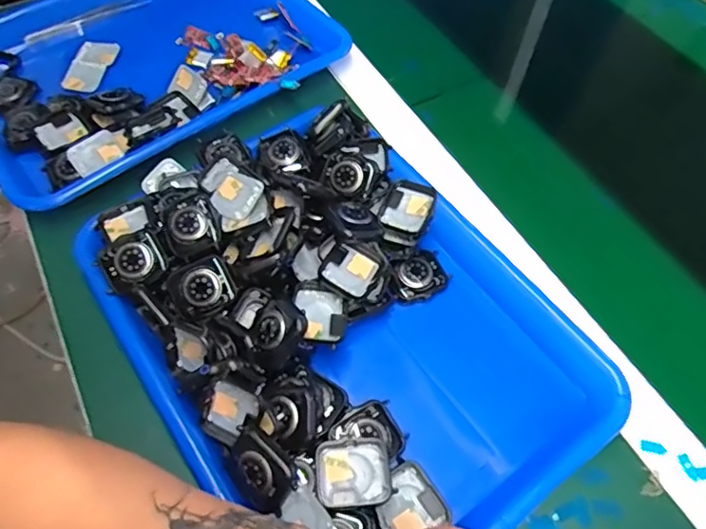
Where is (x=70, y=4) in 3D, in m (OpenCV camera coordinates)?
(-0.284, -0.263, 0.552)

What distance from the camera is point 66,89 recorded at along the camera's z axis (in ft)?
1.652

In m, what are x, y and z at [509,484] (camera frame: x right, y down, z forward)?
(0.094, 0.131, 0.347)

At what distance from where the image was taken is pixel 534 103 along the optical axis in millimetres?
1798

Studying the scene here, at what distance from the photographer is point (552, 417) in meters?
0.368

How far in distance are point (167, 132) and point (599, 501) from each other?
0.406 meters

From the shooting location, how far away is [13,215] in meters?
1.296

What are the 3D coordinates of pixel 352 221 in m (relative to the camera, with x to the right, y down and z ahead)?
(-0.001, -0.030, 0.392)

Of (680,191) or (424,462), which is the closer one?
(424,462)

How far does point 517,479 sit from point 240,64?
40.7 cm

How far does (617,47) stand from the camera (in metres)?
1.662

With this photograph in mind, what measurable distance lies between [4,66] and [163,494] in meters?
0.462

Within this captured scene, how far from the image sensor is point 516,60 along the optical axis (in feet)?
2.952

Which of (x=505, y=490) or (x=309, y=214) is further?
(x=309, y=214)

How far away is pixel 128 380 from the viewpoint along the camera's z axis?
38.3 centimetres

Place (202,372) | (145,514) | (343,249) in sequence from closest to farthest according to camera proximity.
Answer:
(145,514) → (202,372) → (343,249)

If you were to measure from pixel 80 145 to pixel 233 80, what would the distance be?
0.470 feet

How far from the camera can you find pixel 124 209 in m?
0.412

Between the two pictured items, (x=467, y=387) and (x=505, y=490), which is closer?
(x=505, y=490)

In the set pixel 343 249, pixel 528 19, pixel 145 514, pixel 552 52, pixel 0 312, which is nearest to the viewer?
pixel 145 514

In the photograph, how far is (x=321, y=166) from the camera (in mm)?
434

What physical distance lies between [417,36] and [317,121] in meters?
0.459

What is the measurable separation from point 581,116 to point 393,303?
1540 mm
